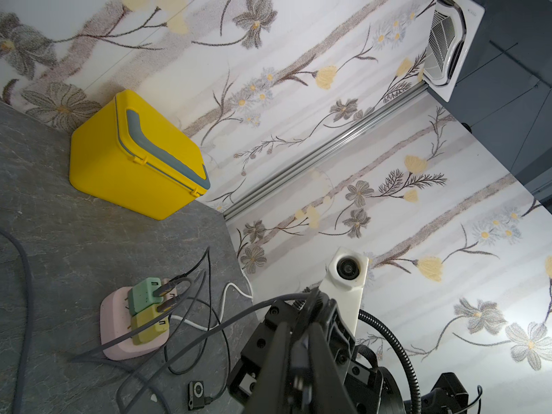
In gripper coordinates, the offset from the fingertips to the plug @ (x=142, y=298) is 24.6 cm to the left, 20.4 cm down and 20.4 cm forward.
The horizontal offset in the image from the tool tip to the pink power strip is 27.7 cm to the left.
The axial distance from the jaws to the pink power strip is 18.2 cm.
